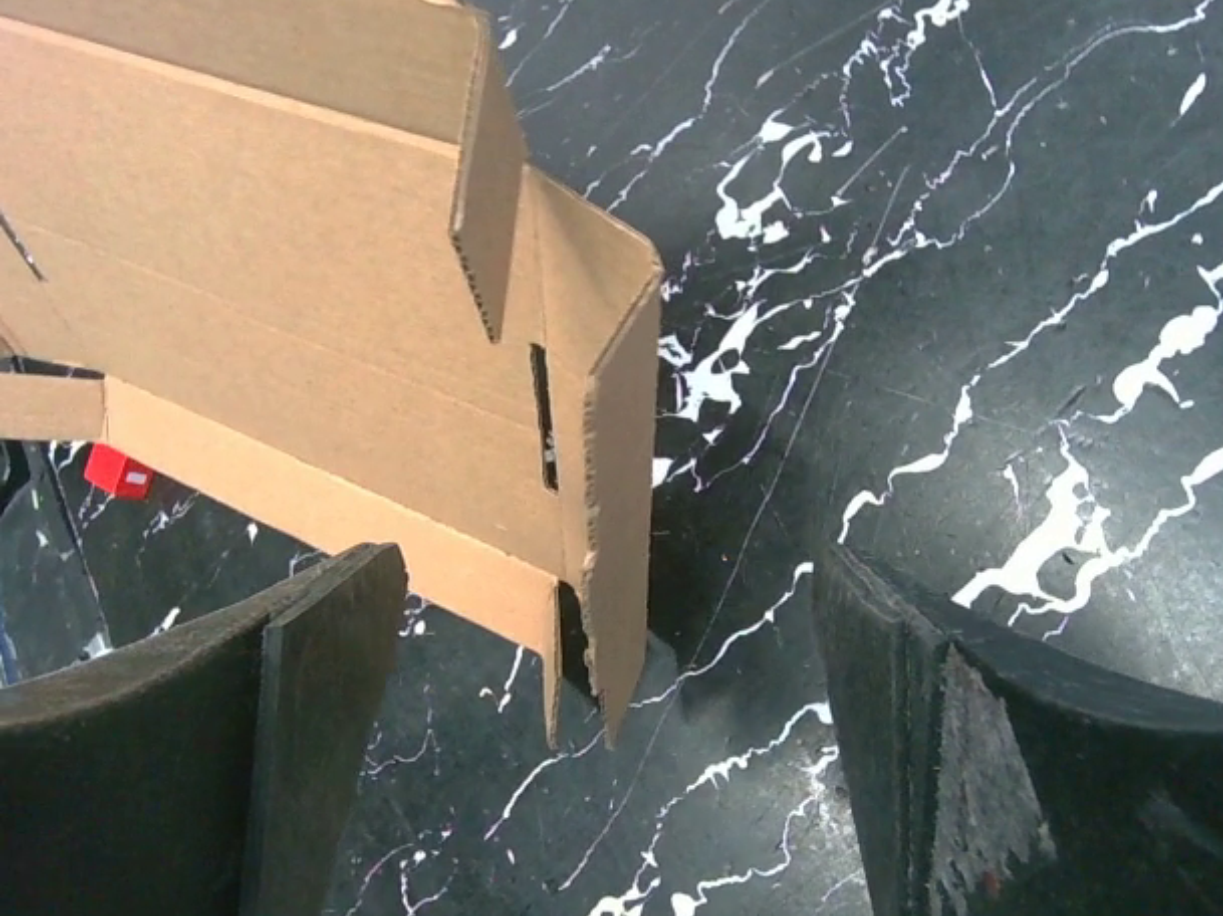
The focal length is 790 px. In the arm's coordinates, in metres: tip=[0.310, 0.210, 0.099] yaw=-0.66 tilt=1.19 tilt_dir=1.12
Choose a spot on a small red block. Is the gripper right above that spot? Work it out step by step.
Small red block: at (117, 475)
Going straight down, the gripper lands at: (601, 560)
Offset right in the image ~ -0.281 m
Offset up in the image ~ 0.065 m
Image right, in the arm's axes = (cos(yaw), sin(yaw)) = (cos(-0.66), sin(-0.66)) = (0.790, -0.613)
Image up, in the arm's axes = (-sin(yaw), cos(yaw)) = (0.613, 0.790)
Move = offset right * image right + offset up * image up = -0.281 * (0.790, -0.613) + 0.065 * (0.613, 0.790) = (-0.182, 0.224) m
Goal = tip + move = (0.310, 0.210) + (-0.182, 0.224) = (0.128, 0.434) m
Length of the move = sqrt((-0.182)**2 + 0.224**2) = 0.289 m
Lined up (within 0.02 m)? 0.289 >= 0.02, so no
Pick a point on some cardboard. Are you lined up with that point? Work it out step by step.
Cardboard: at (350, 322)
Going straight down, the gripper lands at: (601, 560)
Offset right in the image ~ -0.066 m
Offset up in the image ~ 0.061 m
Image right, in the arm's axes = (cos(yaw), sin(yaw)) = (cos(-0.66), sin(-0.66)) = (0.790, -0.613)
Image up, in the arm's axes = (-sin(yaw), cos(yaw)) = (0.613, 0.790)
Move = offset right * image right + offset up * image up = -0.066 * (0.790, -0.613) + 0.061 * (0.613, 0.790) = (-0.015, 0.089) m
Goal = tip + move = (0.310, 0.210) + (-0.015, 0.089) = (0.295, 0.299) m
Length of the move = sqrt((-0.015)**2 + 0.089**2) = 0.090 m
Lined up (within 0.02 m)? 0.090 >= 0.02, so no
